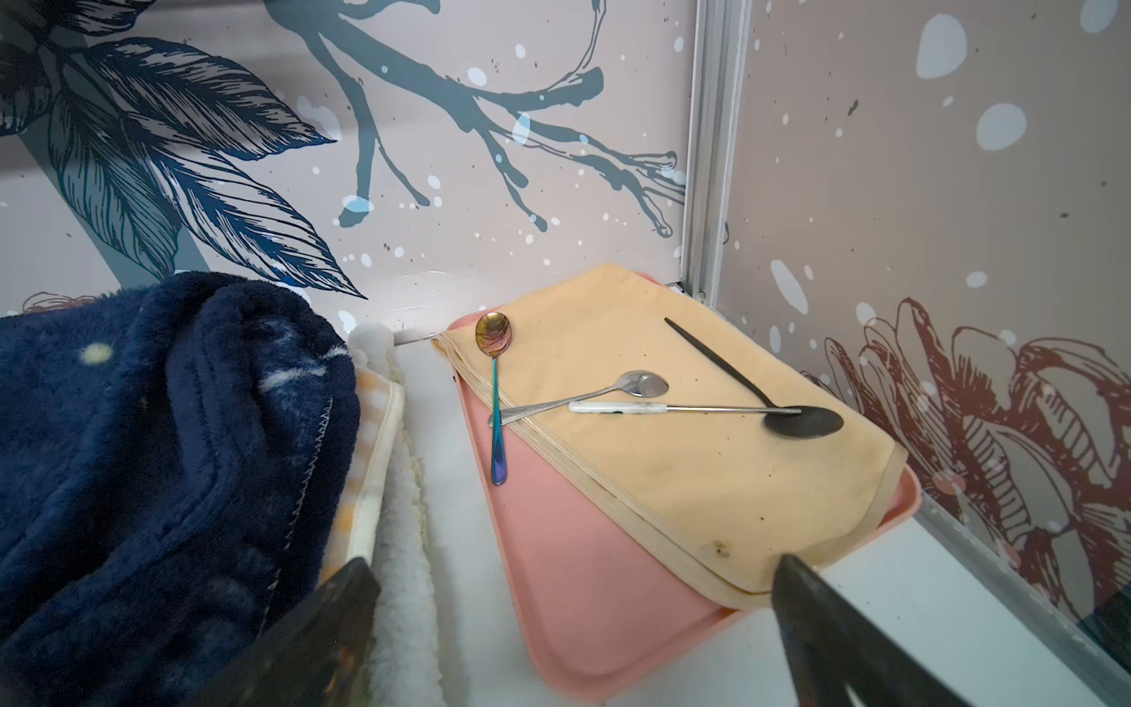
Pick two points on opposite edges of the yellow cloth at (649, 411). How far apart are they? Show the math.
Real span ≈ 37.2 cm
Edges: (501, 308), (848, 551)
Span in the image = sqrt((848 - 501)^2 + (551 - 308)^2) = 424 px
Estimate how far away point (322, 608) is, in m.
0.076
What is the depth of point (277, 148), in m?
0.404
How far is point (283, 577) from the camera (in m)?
0.173
